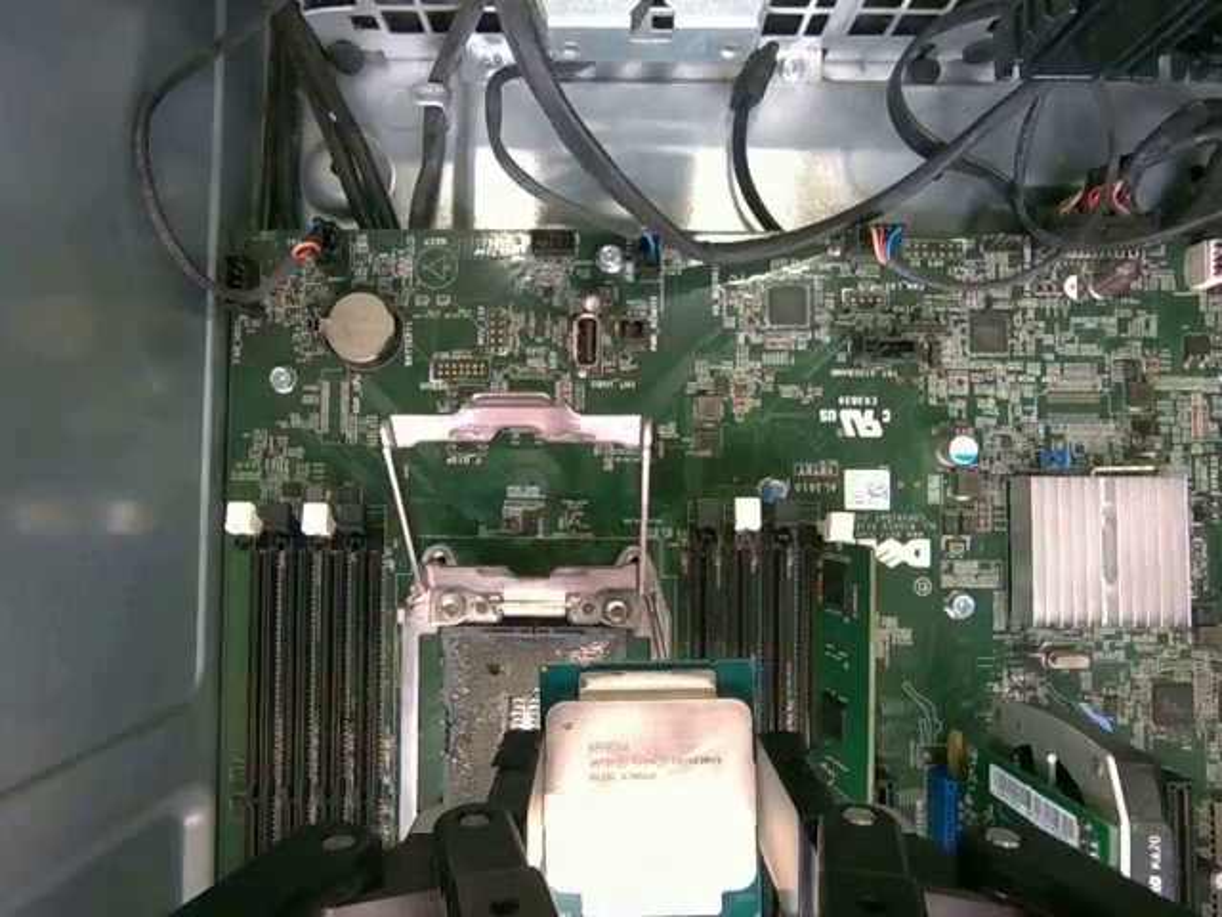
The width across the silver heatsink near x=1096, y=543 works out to 1.8 inches.
